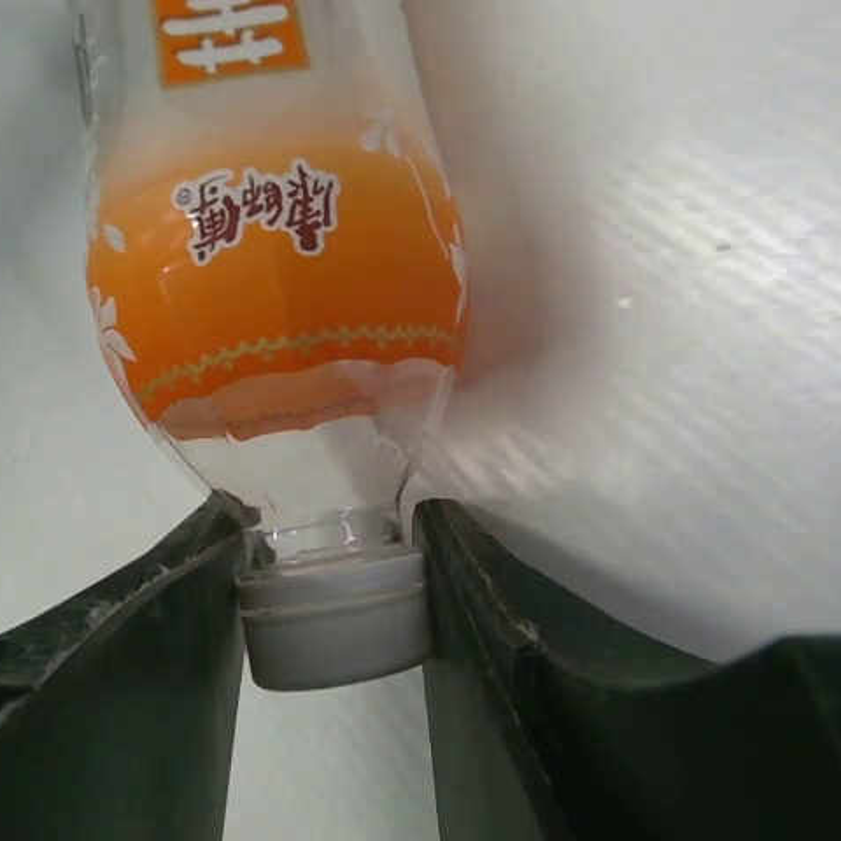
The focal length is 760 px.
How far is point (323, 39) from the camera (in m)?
0.11
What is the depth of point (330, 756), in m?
0.17
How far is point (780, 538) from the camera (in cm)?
11.4
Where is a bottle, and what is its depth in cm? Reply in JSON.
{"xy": [277, 270], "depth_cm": 10.4}
